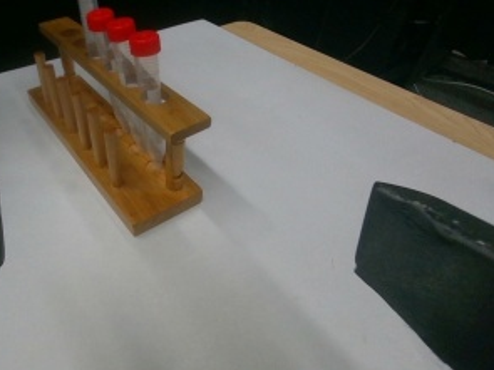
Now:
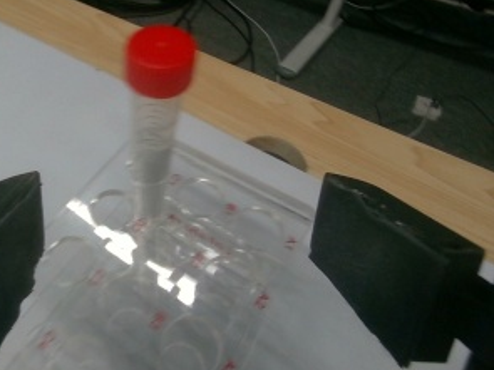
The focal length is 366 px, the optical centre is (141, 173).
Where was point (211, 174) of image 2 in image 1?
out of view
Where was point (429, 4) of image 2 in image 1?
out of view
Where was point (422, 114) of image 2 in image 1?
out of view
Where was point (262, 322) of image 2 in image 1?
out of view
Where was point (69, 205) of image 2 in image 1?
hidden
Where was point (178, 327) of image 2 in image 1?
out of view
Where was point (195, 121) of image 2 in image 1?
out of view
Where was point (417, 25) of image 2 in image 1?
out of view
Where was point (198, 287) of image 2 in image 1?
out of view
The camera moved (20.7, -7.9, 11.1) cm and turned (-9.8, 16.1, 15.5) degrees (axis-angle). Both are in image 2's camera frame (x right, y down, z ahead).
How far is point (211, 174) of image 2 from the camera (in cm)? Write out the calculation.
In image 1: out of view, so can't triangulate
Depth: about 23.3 cm
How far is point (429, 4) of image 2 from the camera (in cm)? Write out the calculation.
In image 1: out of view, so can't triangulate
Depth: about 150.2 cm
